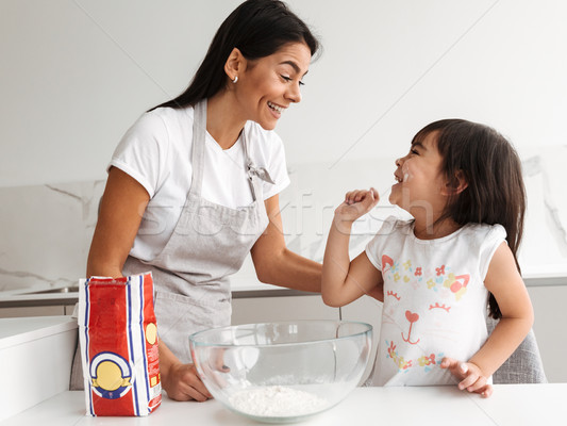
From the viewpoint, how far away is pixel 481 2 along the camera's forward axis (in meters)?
2.22

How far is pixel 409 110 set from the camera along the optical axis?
2251 millimetres

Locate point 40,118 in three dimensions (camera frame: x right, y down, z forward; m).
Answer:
(-1.01, -0.39, 2.44)

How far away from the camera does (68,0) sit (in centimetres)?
242

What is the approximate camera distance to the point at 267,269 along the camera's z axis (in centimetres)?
141

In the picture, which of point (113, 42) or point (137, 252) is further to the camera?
point (113, 42)

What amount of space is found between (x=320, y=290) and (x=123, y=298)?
64 centimetres

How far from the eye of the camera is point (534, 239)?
221cm

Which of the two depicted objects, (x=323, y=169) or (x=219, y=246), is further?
(x=323, y=169)

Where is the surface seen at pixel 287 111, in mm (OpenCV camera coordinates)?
(17, -400, 2312)

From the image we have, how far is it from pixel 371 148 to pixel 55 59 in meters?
1.35

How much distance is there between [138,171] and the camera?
3.71ft

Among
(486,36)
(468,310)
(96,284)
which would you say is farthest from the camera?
(486,36)

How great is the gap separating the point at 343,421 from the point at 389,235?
57cm

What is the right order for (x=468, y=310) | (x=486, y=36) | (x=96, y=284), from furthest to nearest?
(x=486, y=36) > (x=468, y=310) > (x=96, y=284)

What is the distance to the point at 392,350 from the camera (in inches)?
43.8

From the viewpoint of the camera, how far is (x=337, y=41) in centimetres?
229

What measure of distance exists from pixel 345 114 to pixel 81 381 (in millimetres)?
1585

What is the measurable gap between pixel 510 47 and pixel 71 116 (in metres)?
1.76

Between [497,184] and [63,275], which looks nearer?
[497,184]

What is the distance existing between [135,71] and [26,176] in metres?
0.64

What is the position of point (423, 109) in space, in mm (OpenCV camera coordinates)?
(538, -397, 2247)

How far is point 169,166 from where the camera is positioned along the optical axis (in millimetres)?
1189
